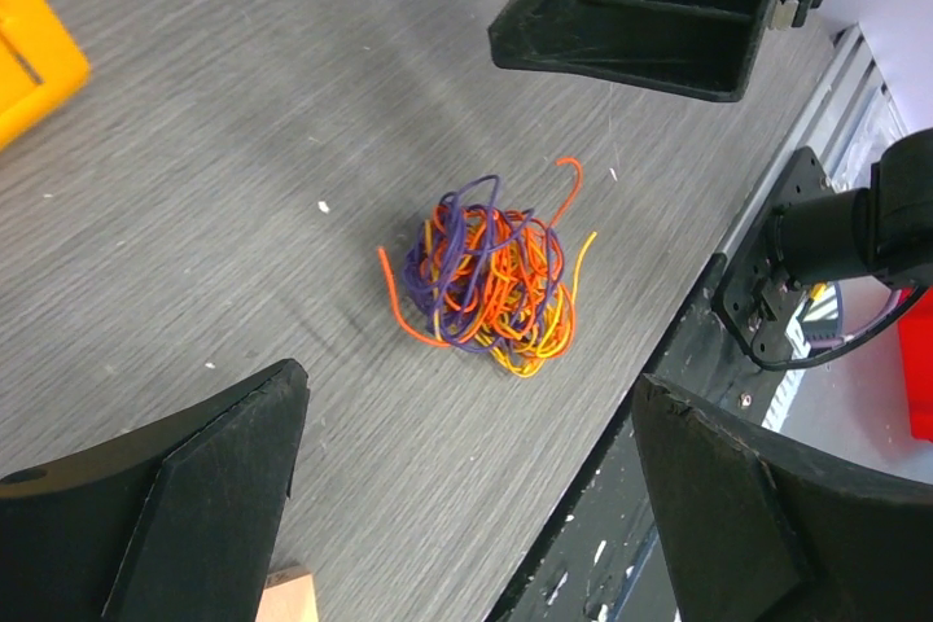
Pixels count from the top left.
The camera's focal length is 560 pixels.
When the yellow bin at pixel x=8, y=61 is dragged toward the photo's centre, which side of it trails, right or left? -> left
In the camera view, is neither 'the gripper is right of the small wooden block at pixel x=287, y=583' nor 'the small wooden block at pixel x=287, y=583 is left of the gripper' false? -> yes
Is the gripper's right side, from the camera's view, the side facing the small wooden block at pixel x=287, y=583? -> no
